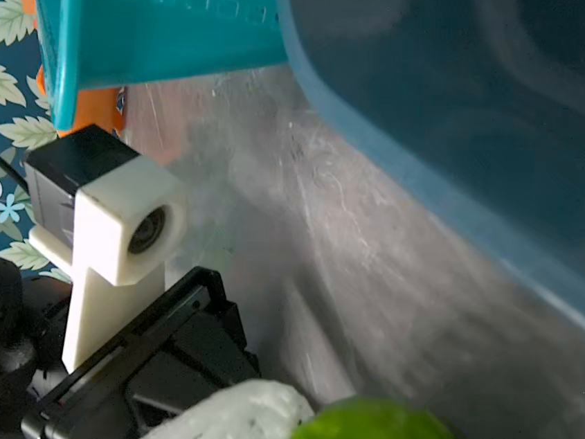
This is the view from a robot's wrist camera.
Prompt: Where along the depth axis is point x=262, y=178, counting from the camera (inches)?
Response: approx. 10.1 inches

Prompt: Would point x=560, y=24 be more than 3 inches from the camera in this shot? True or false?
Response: true

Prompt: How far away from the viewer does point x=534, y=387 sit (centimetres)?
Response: approx. 12.6 centimetres

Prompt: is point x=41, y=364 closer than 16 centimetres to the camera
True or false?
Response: false

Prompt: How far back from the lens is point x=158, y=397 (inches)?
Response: approx. 6.7 inches

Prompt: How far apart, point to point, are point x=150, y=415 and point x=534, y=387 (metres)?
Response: approx. 0.133 metres

